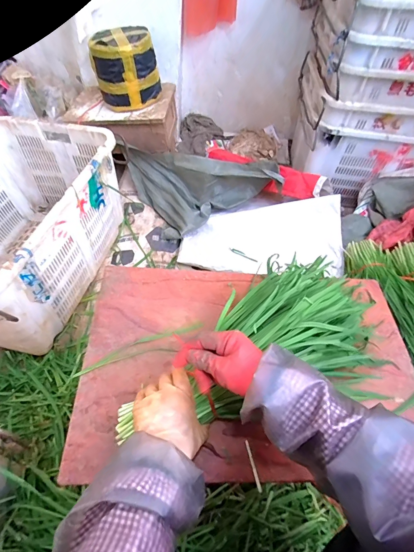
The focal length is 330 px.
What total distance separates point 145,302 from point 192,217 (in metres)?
0.657

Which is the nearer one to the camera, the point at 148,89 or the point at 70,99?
the point at 148,89

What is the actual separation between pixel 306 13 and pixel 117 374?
1603mm

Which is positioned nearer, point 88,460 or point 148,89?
point 88,460

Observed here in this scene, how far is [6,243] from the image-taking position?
48.81 inches

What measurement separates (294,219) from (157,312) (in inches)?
31.31

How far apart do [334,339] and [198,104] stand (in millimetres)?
1541

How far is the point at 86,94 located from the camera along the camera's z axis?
1430mm

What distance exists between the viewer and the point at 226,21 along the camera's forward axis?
1.389 meters

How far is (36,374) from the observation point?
0.897 m

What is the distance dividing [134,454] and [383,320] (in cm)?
55.9

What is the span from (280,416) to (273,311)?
8.35 inches

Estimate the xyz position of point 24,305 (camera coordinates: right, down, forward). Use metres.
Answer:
(-0.439, 0.072, 0.784)

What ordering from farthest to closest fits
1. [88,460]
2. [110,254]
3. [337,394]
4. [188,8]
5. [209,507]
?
1. [188,8]
2. [110,254]
3. [209,507]
4. [88,460]
5. [337,394]

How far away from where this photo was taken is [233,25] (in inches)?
55.33

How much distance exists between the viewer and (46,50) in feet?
4.985

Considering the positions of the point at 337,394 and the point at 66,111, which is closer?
the point at 337,394

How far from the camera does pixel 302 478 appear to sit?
1.554ft

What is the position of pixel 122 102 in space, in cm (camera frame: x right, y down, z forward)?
(-32.5, -66.6, 124.7)

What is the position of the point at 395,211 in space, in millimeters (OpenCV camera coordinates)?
(734, -249, 1268)

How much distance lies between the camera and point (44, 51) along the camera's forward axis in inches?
59.74

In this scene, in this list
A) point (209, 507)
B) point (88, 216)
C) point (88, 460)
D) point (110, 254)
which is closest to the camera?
point (88, 460)

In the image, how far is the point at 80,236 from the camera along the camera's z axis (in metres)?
0.958
